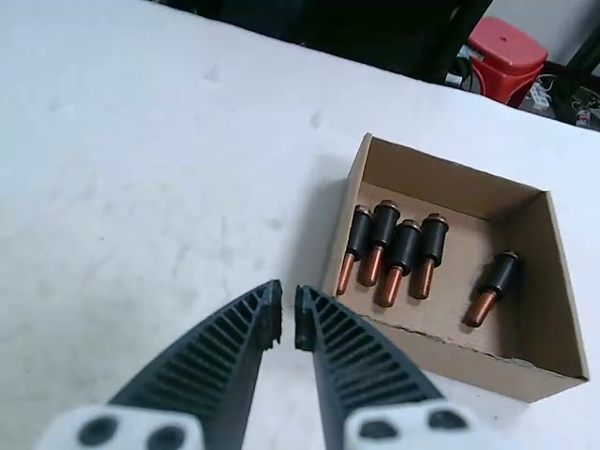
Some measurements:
- Next: the red stool @ (x=506, y=55) or the spot at pixel (x=481, y=397), which is closer to the camera? Return JSON.
- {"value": "spot at pixel (x=481, y=397)"}
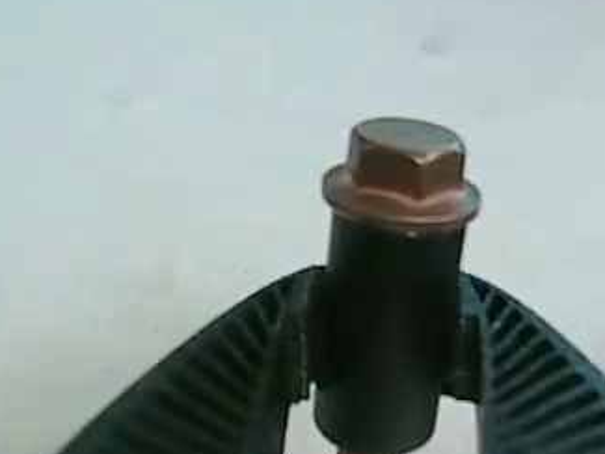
- Next: the spot at pixel (x=123, y=255) or the sleeve @ (x=388, y=350), which is closer to the camera? Return JSON.
- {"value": "sleeve @ (x=388, y=350)"}
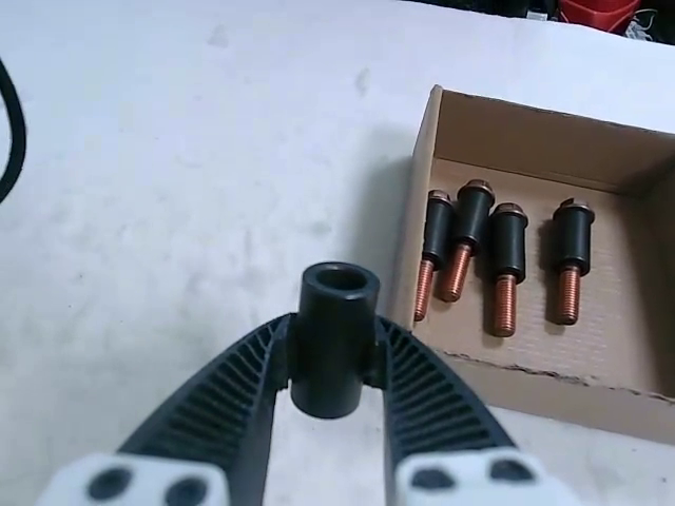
- Next: the spot at pixel (x=250, y=256) or the spot at pixel (x=324, y=393), which is closer to the camera? Return JSON.
- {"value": "spot at pixel (x=324, y=393)"}
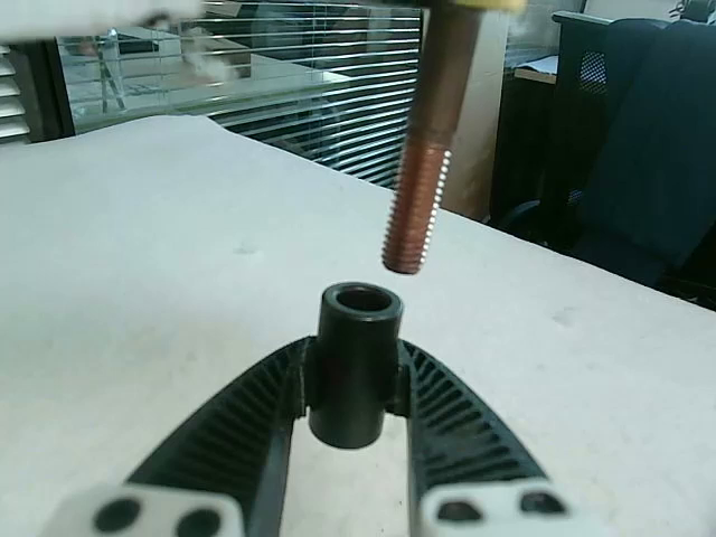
- Next: the sleeve @ (x=358, y=335) or the spot at pixel (x=105, y=69), which is closer to the camera? Return JSON.
- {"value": "sleeve @ (x=358, y=335)"}
